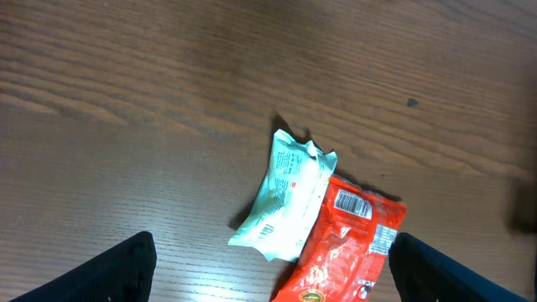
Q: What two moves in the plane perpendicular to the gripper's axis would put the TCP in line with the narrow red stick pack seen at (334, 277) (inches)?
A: Move 2.7 in right and 6.9 in down.
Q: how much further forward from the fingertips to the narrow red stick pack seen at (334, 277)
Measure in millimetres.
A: Something like 130 mm.
